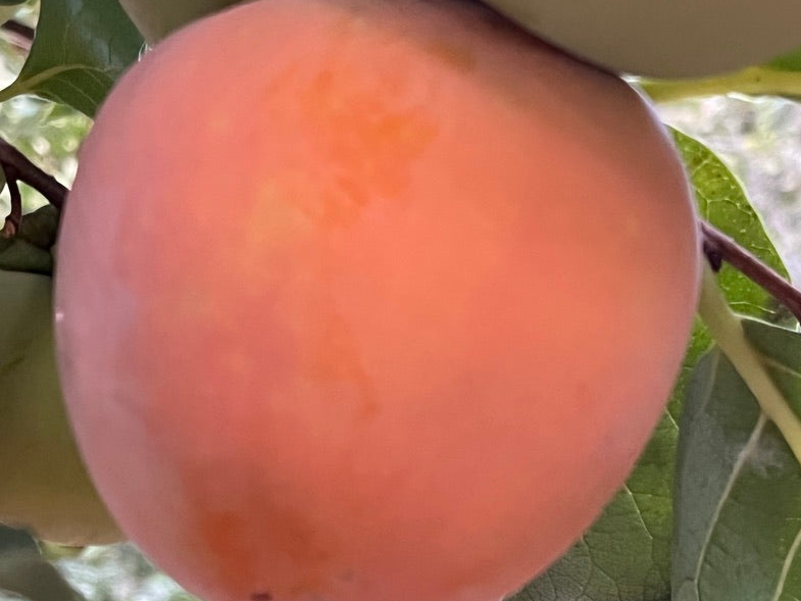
Input: Can you estimate how wide the ripe orange persimmon at <367, 303> actually is (cm)?
Output: 6.2 centimeters.
Input: what depth is the ripe orange persimmon at <367, 303> at
Answer in cm.
Output: 14.6 centimeters.
